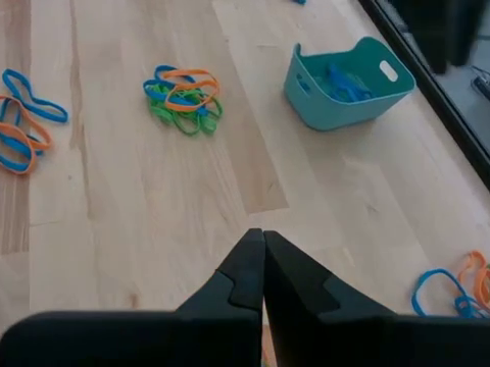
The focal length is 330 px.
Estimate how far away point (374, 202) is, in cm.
37.5
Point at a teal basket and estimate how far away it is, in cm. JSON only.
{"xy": [327, 113], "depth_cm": 37.2}
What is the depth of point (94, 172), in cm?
30.4
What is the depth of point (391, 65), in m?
0.437
